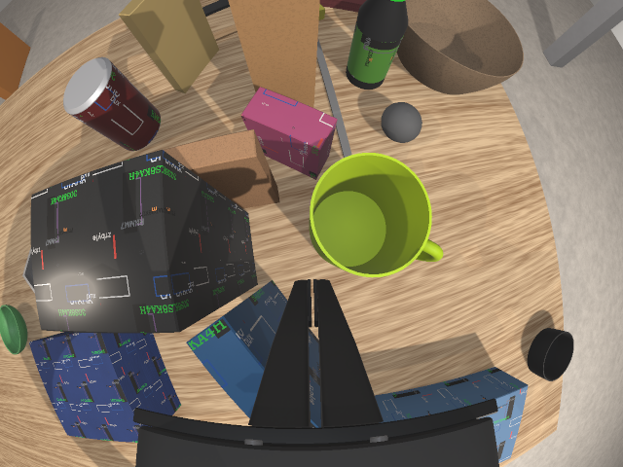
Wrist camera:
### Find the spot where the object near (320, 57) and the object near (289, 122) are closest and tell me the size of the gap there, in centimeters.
1.6 cm

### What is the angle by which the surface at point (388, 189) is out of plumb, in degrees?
0 degrees

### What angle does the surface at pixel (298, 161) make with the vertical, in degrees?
0 degrees

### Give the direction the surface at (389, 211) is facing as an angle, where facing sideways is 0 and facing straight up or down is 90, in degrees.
1 degree

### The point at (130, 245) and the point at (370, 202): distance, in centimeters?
23.9 cm

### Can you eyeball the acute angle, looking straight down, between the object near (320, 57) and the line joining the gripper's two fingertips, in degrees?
80 degrees

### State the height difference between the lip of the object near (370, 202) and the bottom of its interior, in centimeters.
10.8 cm

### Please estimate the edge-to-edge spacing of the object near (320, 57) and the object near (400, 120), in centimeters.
4.0 cm

